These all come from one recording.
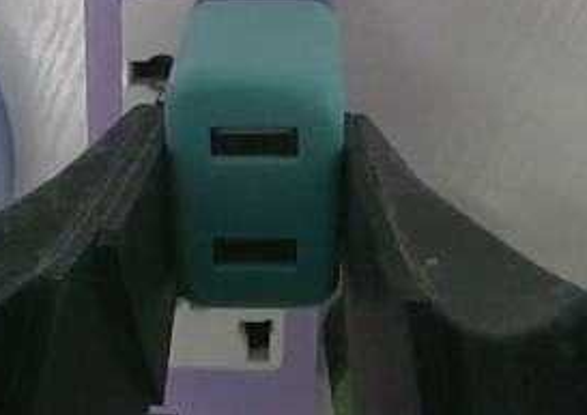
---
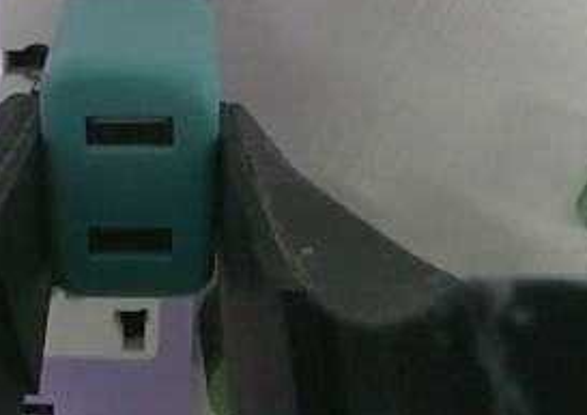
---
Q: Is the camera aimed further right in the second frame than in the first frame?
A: Yes
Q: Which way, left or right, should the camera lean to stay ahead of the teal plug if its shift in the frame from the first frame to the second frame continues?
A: Left
